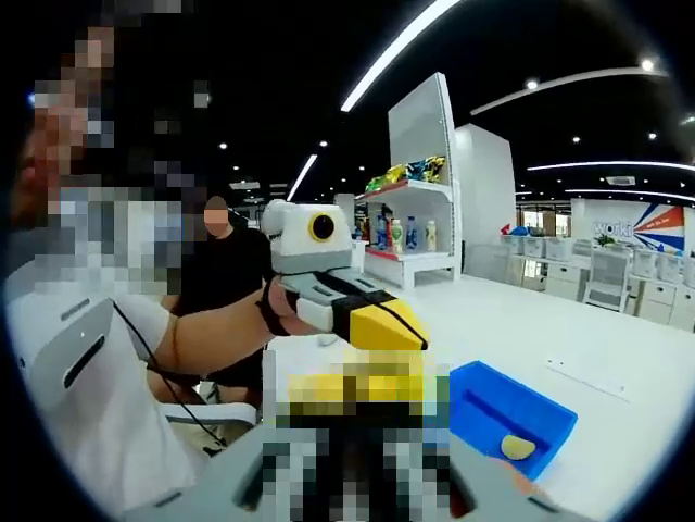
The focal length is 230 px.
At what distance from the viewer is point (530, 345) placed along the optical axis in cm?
46.2

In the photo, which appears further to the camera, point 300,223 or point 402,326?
point 300,223

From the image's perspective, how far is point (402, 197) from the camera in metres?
1.31

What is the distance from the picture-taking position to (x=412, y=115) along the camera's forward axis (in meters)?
1.36

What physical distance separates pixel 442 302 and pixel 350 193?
16.858 feet

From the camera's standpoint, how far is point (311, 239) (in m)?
0.21

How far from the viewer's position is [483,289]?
1016 mm

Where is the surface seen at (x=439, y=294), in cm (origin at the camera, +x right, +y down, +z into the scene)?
(36.8, 14.6, 100.0)

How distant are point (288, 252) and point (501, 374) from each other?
1.183 feet

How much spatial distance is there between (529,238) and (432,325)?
217.1 cm

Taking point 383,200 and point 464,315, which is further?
point 383,200

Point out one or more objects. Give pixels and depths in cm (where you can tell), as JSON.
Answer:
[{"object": "blue box", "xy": [510, 413], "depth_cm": 24.4}, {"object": "shelf", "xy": [407, 207], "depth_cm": 146.4}, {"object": "yellow lid", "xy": [364, 385]}]

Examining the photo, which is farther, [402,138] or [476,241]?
[476,241]

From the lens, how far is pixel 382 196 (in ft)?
4.55

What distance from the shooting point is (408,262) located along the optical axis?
1089 millimetres

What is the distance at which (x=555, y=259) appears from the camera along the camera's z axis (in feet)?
5.71

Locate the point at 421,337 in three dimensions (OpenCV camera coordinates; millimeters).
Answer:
(39, 46, 132)

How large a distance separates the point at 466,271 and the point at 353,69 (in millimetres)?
2518
